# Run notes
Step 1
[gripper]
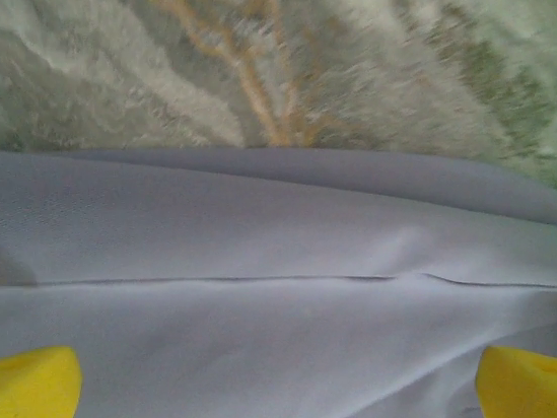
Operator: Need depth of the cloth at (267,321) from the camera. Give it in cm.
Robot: 14.6
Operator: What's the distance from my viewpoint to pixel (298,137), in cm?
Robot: 14.8
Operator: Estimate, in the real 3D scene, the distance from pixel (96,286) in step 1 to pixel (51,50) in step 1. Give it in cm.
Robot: 6.4
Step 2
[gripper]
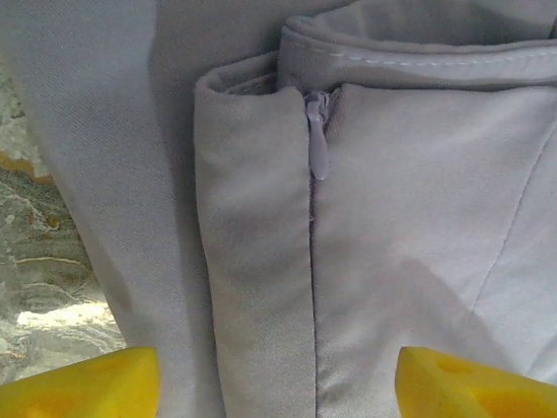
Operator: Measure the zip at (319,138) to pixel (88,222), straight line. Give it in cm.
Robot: 5.8
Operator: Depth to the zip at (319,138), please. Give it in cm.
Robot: 8.5
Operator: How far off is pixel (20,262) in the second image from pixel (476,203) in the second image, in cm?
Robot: 12.6
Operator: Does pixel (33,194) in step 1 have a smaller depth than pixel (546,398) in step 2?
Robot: nope
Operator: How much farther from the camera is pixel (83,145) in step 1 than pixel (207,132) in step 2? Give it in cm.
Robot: 2.8
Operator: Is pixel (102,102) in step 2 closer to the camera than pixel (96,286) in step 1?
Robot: yep
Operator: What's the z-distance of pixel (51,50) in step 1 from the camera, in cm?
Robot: 10.2
